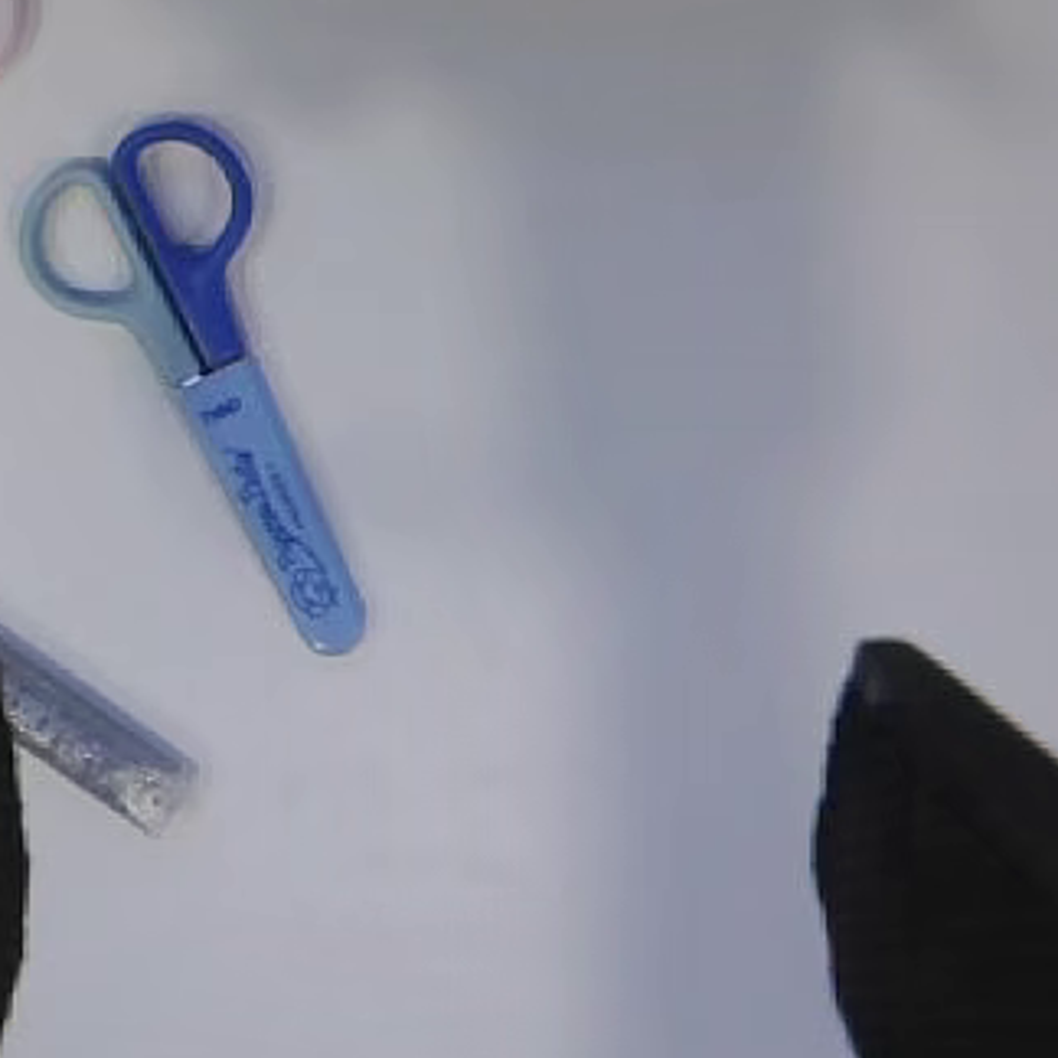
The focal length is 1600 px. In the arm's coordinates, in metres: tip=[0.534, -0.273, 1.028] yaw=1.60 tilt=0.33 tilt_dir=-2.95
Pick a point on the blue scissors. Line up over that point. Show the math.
Blue scissors: at (210, 370)
Where the gripper would land: (448, 368)
Error right in the image ≈ -0.052 m
Error up in the image ≈ 0.001 m
Image right, in the arm's axes = (cos(yaw), sin(yaw)) = (cos(1.60), sin(1.60)) = (-0.029, 1.000)
Image up, in the arm's axes = (-sin(yaw), cos(yaw)) = (-1.000, -0.029)
Move = error right × image right + error up × image up = -0.052 × (-0.029, 1.000) + 0.001 × (-1.000, -0.029) = (0.001, -0.052) m
New position = tip + move = (0.534, -0.273) + (0.001, -0.052) = (0.535, -0.325) m
Length of the move = √(0.001² + (-0.052)²) = 0.052 m
Lined up already (within 0.02 m)? 0.052 ≥ 0.02, so no
